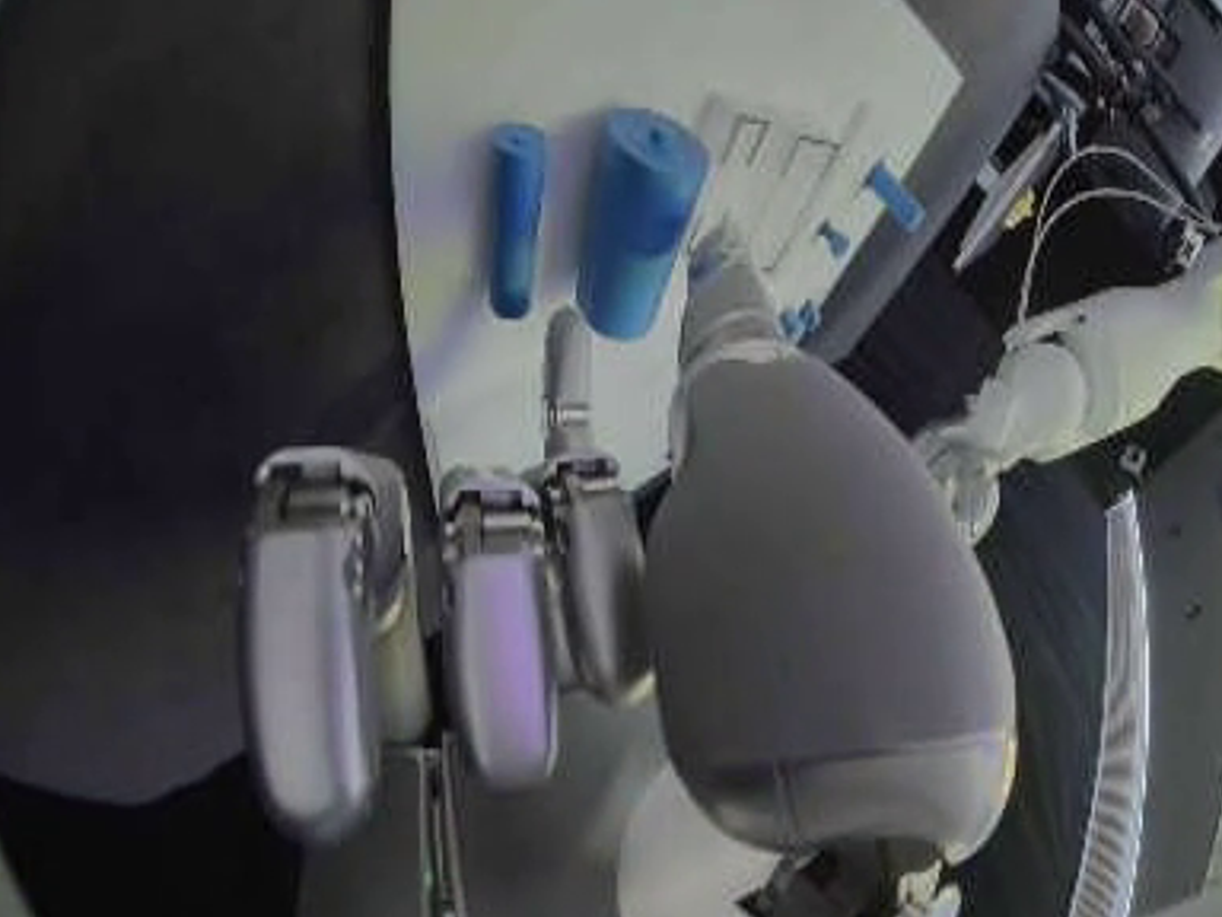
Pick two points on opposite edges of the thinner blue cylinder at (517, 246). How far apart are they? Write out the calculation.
True size ~ 4.9 cm
Opposite edges: (517, 125), (517, 319)
Apparent size = 319 - 125 = 194 px
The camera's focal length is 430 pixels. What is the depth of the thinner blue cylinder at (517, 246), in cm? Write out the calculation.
Distance from the camera = focal length * true size / apparent size = 430 * 4.9 / 194 = 10.9 cm
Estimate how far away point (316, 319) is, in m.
0.099
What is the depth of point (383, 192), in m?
0.092
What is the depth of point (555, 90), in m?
0.104
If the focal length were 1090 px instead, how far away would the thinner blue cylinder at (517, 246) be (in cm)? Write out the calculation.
Distance from the camera = focal length * true size / apparent size = 1090 * 4.9 / 194 = 27.5 cm
